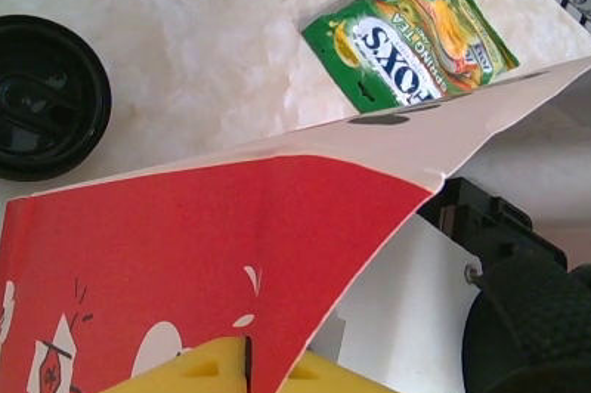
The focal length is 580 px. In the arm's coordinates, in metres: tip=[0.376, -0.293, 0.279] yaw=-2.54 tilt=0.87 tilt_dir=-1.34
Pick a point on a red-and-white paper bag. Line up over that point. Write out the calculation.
Red-and-white paper bag: at (185, 244)
Where the gripper would land: (60, 363)
Gap right in the picture ≈ -0.007 m (measured parallel to the ground, though from here the point appears right of the landing spot)
Gap up in the picture ≈ 0.024 m
Picture right, in the arm's axes = (cos(yaw), sin(yaw)) = (cos(-2.54), sin(-2.54)) = (-0.824, -0.566)
Picture up, in the arm's axes = (-sin(yaw), cos(yaw)) = (0.566, -0.824)
Move = gap right × picture right + gap up × picture up = -0.007 × (-0.824, -0.566) + 0.024 × (0.566, -0.824) = (0.019, -0.016) m
Target = tip + move = (0.376, -0.293) + (0.019, -0.016) = (0.395, -0.309) m
Length of the move = √(0.019² + (-0.016)²) = 0.025 m
Lined up before moving (within 0.02 m)? 0.025 ≥ 0.02, so no
